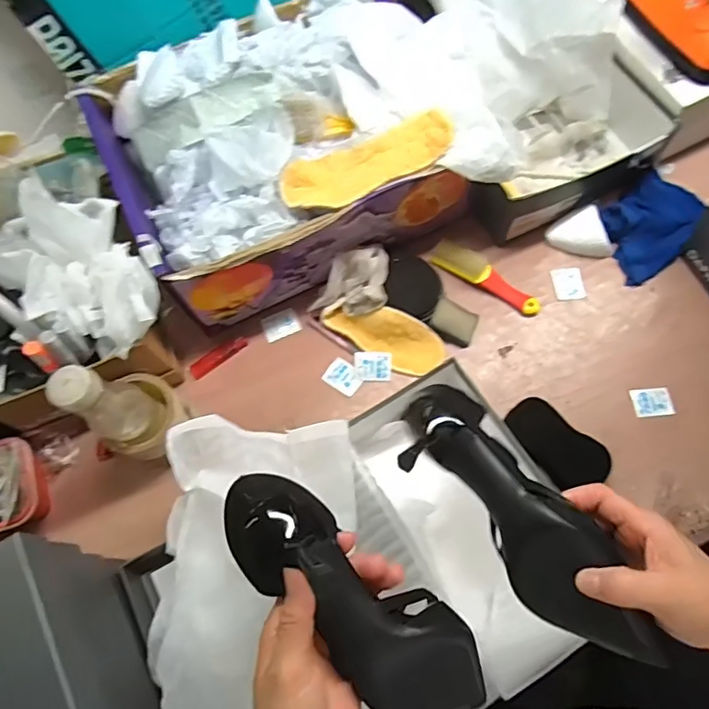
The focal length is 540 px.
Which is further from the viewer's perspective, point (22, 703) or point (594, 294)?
point (594, 294)

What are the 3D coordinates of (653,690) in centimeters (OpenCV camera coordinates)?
(37.6, 42.2, 63.0)

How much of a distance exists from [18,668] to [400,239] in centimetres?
58.3

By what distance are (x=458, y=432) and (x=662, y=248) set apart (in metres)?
0.481

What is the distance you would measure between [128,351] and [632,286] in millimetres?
622

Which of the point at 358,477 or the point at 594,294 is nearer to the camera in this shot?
the point at 358,477

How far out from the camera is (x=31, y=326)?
0.604 m

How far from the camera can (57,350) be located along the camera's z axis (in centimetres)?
58.0

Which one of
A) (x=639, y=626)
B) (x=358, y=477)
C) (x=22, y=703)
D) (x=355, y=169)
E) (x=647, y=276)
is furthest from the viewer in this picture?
(x=647, y=276)

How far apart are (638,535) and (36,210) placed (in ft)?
2.042

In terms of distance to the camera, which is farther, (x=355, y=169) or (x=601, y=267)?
(x=601, y=267)

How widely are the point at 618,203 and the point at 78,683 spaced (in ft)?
2.564

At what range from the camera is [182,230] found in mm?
630

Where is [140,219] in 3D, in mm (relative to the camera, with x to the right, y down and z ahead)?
(-230, -145, 620)

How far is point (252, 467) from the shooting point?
52.5cm

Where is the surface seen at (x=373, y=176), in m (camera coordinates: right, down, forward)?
(0.025, -0.199, 0.626)

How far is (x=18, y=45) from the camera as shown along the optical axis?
713 millimetres

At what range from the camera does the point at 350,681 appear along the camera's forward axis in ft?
1.087

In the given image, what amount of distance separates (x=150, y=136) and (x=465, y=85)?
37.9 centimetres

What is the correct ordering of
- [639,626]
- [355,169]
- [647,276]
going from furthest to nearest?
[647,276], [355,169], [639,626]

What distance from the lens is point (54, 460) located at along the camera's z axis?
0.675m

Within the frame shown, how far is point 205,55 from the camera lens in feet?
2.193

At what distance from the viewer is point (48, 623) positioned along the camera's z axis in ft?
1.412
